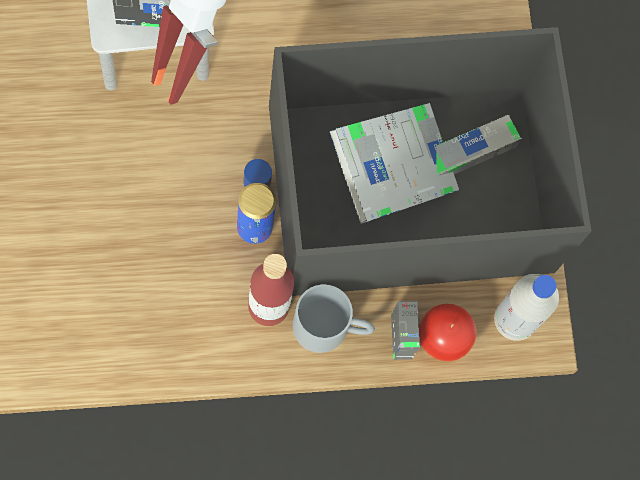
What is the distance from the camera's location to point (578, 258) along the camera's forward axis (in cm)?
301.5

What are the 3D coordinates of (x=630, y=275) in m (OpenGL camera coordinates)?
(0.644, -0.074, -3.013)

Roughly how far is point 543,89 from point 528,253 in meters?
0.252

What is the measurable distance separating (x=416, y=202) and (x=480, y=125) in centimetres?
19.3

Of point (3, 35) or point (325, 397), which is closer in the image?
point (3, 35)

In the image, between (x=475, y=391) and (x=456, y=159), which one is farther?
(x=475, y=391)

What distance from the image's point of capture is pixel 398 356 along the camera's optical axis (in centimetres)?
209.1

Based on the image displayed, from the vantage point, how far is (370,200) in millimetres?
2058

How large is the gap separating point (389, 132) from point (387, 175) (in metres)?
0.067

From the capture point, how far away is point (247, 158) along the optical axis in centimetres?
218.5

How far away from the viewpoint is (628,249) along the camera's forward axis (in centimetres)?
302.9

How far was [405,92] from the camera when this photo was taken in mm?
2195

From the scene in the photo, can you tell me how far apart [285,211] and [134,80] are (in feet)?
1.136

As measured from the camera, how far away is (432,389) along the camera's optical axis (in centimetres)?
291.7

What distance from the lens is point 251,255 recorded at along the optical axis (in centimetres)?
214.3

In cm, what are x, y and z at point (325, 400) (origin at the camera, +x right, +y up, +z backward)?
(1.1, -32.0, -289.5)
